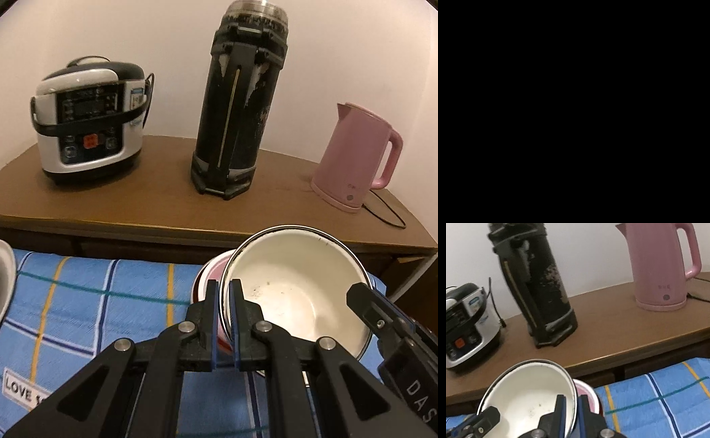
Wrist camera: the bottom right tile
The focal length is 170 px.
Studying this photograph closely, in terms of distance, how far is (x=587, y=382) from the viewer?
313 mm

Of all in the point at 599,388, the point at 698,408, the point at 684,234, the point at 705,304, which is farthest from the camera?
the point at 684,234

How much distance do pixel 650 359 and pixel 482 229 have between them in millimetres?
687

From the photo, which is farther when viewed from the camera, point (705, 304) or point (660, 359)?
point (705, 304)

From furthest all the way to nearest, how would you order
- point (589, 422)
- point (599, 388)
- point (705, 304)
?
point (705, 304), point (599, 388), point (589, 422)

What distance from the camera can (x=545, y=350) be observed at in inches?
14.27

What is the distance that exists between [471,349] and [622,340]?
349 mm

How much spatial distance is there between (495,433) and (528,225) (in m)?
0.33

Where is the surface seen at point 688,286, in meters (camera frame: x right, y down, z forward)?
(0.364, -0.159, 0.475)

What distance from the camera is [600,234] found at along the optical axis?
0.55 m

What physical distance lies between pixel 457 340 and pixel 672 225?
564 mm

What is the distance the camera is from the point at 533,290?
32.1 cm

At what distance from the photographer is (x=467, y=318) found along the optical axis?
351 millimetres

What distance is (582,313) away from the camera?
480 mm

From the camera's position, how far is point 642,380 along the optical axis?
0.28 m

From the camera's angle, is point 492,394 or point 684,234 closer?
point 492,394

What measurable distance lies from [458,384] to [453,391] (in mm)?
21

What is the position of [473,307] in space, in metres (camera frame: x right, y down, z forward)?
(-0.251, -0.065, 0.362)

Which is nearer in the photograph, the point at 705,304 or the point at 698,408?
the point at 698,408

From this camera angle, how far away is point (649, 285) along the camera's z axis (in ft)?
1.22

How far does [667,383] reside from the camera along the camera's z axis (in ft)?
0.84

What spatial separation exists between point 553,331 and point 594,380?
130 millimetres

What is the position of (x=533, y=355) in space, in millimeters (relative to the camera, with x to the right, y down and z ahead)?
(-96, 53, 359)
